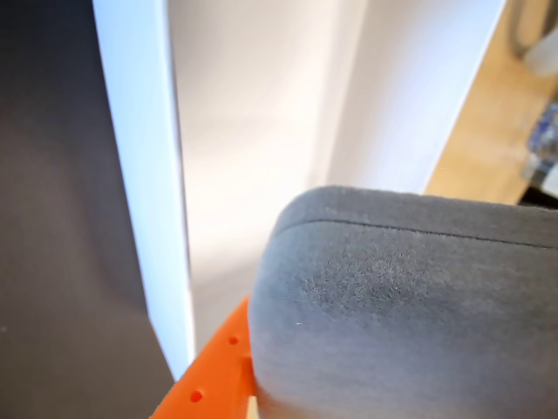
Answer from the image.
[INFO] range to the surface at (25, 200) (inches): 5.6
